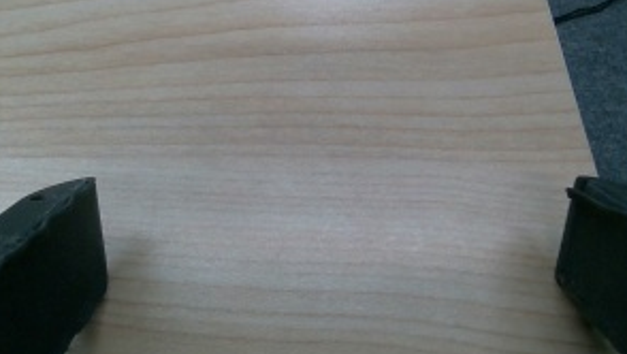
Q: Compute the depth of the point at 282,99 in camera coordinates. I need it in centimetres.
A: 11.4 cm
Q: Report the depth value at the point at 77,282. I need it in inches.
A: 2.9 in
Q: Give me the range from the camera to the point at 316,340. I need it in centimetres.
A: 9.1 cm
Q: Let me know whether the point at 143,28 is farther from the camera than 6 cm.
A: Yes
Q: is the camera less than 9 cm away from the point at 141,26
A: No
